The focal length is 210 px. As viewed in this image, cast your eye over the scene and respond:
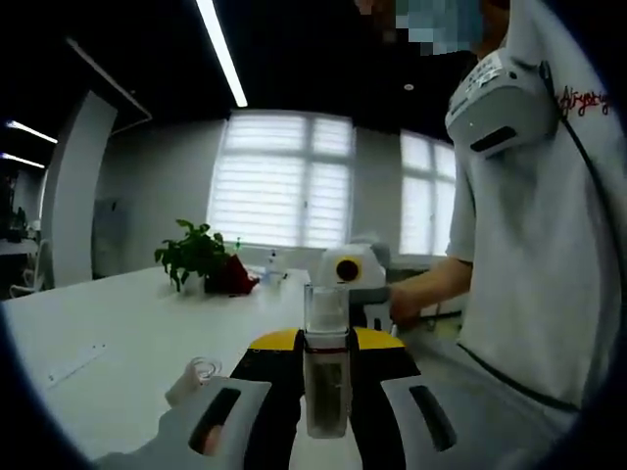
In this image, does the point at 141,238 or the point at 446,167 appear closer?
the point at 141,238

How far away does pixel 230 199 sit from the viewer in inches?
95.16

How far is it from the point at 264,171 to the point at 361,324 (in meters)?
2.537

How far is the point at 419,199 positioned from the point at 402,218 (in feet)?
1.388

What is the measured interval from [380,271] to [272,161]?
2.555m

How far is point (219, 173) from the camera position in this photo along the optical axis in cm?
239.3

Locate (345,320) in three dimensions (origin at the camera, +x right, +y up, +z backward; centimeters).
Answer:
(1.5, -4.6, -10.5)

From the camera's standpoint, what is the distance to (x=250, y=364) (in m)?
0.072

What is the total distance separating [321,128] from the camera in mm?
2551

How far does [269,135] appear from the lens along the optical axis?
8.121 ft

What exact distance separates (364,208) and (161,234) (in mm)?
2719

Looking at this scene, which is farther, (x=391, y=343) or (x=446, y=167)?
(x=446, y=167)

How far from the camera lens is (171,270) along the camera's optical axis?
766mm

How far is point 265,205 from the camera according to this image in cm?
248.0

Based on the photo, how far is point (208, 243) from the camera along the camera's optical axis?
899 mm

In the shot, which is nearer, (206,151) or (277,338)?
(277,338)

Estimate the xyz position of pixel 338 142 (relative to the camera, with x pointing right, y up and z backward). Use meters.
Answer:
(0.268, 1.237, -2.579)
